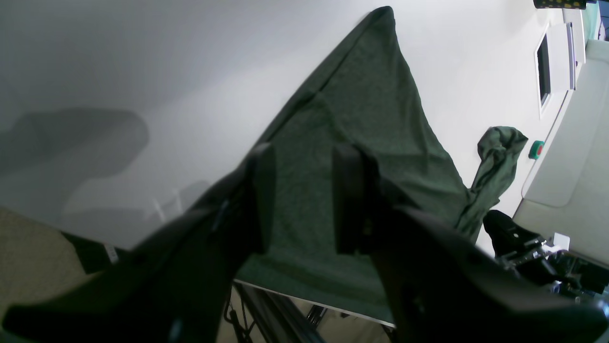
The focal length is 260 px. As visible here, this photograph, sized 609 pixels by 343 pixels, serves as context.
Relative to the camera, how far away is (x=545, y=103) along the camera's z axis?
0.65 meters

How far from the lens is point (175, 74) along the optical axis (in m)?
0.18

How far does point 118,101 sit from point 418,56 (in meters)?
0.31

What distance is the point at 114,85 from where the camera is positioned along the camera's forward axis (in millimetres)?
163

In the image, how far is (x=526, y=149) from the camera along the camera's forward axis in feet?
2.21

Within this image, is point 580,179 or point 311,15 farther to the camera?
point 580,179

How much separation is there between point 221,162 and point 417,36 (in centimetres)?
27.3

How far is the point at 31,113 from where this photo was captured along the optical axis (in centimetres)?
14.5

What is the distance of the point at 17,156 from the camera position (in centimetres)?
14.5

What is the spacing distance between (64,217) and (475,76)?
518mm

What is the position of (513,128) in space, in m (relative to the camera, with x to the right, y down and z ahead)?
(0.426, -0.096, 0.535)

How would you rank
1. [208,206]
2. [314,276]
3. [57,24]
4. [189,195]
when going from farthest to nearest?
[314,276]
[189,195]
[57,24]
[208,206]

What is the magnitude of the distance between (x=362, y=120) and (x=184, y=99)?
0.582 feet

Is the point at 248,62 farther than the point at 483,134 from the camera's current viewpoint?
No

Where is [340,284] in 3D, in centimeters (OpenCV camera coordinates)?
(3.9, 13.8, 32.4)

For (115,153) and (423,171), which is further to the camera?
(423,171)

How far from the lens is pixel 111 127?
16.7 centimetres

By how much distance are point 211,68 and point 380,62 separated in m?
0.18

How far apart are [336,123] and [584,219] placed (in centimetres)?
83.9

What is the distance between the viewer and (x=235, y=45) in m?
0.20

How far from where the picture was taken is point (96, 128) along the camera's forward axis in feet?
0.53

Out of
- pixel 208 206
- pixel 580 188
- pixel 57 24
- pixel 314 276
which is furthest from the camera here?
pixel 580 188

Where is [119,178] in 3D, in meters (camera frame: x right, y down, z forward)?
(-0.129, 0.003, 0.175)
